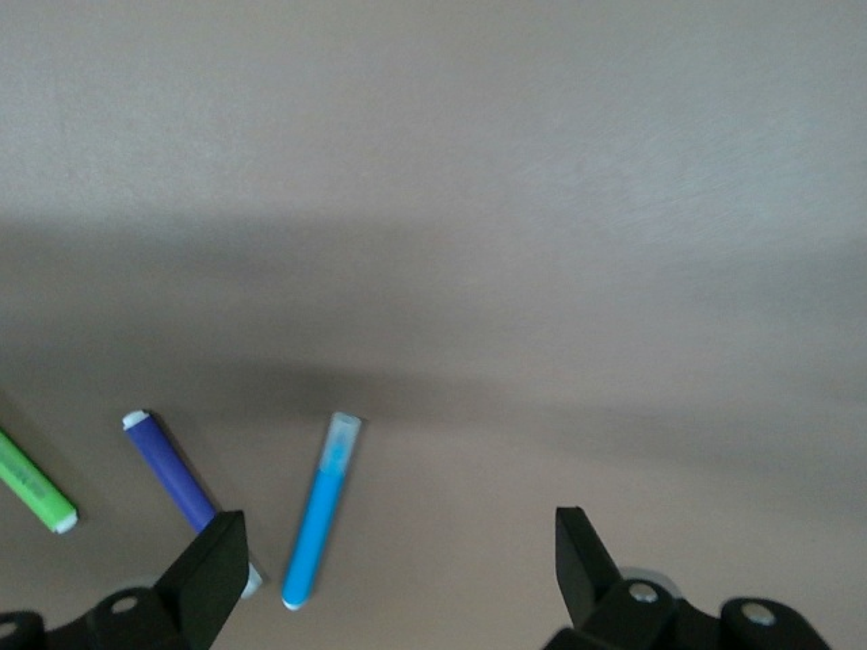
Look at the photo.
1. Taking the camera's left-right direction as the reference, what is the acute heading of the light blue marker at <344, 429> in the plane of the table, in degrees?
73
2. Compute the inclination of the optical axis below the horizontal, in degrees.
77
